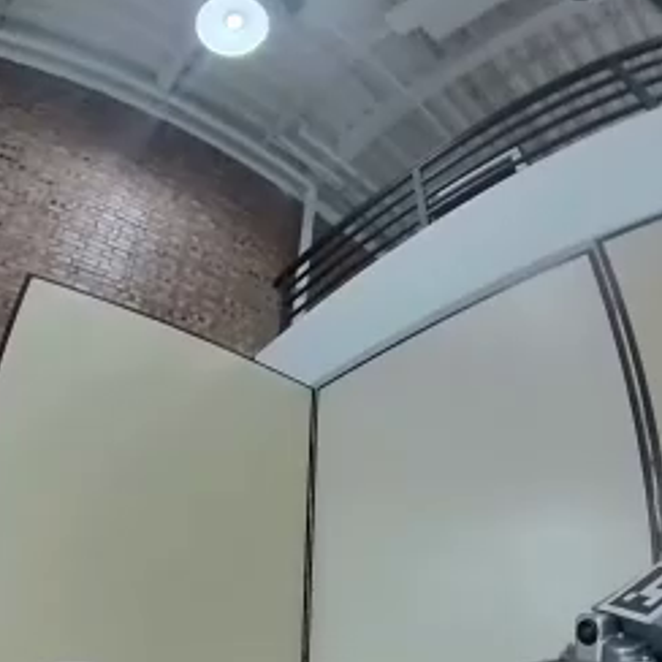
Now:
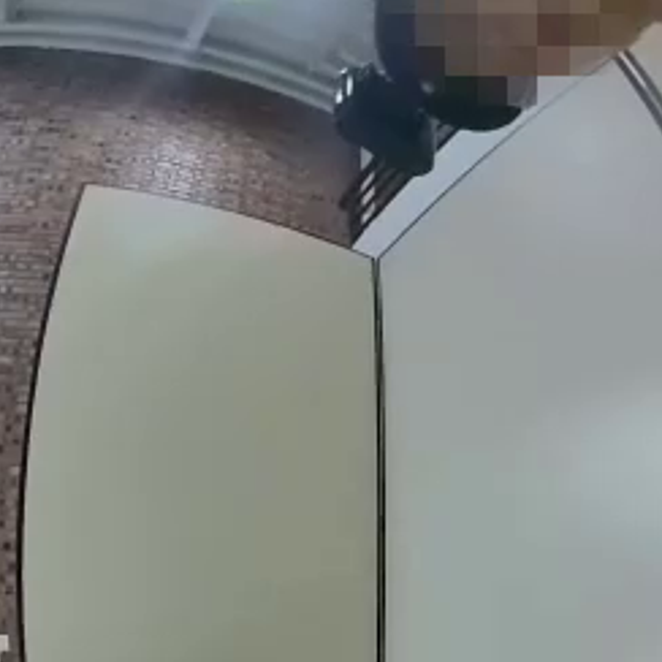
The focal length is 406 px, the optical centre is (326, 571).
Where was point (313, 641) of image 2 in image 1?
out of view
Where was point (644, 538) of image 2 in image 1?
out of view
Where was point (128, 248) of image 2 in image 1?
[69, 359]
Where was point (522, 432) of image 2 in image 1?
[447, 606]
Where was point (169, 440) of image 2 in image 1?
[102, 585]
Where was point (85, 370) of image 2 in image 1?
[14, 503]
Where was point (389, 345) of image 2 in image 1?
[322, 480]
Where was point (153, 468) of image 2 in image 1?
[85, 615]
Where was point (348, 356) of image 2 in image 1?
[282, 490]
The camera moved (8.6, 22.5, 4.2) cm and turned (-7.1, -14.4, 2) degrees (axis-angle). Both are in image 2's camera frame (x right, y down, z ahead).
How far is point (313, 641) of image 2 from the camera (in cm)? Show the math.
Same point in image 1: out of view, so can't triangulate
Estimated depth ≈ 101.7 cm
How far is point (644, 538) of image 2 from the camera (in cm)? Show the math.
Same point in image 1: out of view, so can't triangulate
Estimated depth ≈ 51.3 cm
